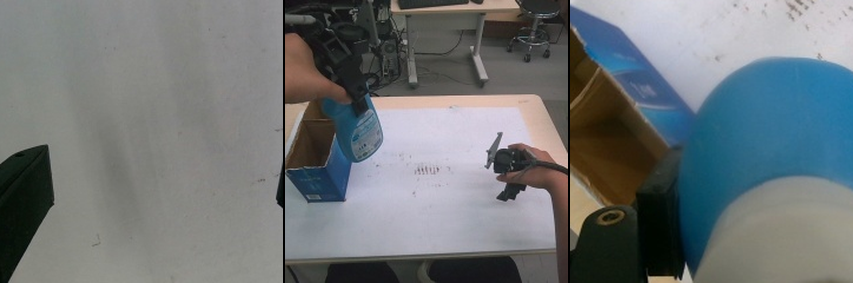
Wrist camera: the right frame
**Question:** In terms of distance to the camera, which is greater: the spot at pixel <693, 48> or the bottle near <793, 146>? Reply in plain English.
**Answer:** Of the spot at pixel <693, 48> and the bottle near <793, 146>, the more remote from the camera is the spot at pixel <693, 48>.

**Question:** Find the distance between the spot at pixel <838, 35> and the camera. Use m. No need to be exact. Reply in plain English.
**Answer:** The z-distance from the camera to the spot at pixel <838, 35> is 0.38 metres.

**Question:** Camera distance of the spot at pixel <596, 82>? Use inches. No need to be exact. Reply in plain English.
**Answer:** The spot at pixel <596, 82> lies at roughly 11 inches from the camera.

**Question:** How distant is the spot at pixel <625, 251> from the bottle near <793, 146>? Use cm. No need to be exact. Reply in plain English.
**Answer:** The direct distance between the bottle near <793, 146> and the spot at pixel <625, 251> works out to 4 centimetres.

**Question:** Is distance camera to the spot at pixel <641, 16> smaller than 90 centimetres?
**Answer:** yep

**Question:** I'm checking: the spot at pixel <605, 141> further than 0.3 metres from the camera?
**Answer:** yep

